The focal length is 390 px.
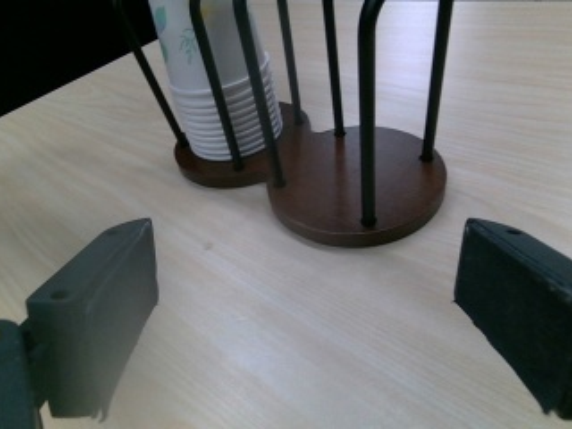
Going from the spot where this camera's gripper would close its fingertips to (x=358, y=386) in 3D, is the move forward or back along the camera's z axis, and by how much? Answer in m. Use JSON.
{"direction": "forward", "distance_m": 0.042}

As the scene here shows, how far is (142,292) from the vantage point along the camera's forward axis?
9.0cm

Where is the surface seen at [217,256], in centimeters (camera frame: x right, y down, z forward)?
(-4.0, 2.4, 22.1)

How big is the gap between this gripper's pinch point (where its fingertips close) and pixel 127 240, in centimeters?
4.9

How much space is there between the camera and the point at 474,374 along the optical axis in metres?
0.152

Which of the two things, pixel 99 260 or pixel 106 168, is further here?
pixel 106 168

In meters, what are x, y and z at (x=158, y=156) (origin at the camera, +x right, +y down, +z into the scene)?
(-0.106, -0.048, 0.318)

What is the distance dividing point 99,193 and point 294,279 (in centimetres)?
17.9

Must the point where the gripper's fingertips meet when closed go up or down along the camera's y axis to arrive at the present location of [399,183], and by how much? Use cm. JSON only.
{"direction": "up", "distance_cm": 2.4}

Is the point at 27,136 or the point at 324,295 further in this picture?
the point at 27,136

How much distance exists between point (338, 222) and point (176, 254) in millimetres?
97

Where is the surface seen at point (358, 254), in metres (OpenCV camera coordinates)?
(0.038, 0.021, 0.206)

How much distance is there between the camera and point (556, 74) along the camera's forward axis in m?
0.306

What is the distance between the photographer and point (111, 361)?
0.073m

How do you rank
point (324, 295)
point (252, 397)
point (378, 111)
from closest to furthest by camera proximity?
point (252, 397), point (324, 295), point (378, 111)

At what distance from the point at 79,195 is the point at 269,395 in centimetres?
22.4

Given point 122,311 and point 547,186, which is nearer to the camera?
point 122,311

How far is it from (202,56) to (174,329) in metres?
0.146

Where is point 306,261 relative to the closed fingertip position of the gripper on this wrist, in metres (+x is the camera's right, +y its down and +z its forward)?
(0.006, 0.019, 0.095)

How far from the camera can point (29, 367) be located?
59 millimetres

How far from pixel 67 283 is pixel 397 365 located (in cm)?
13.4

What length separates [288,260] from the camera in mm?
211

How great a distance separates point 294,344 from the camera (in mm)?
173

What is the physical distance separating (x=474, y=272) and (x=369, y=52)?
91mm

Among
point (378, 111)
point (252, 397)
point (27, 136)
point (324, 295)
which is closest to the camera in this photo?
point (252, 397)

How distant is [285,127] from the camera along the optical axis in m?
0.295

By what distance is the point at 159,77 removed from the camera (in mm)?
452
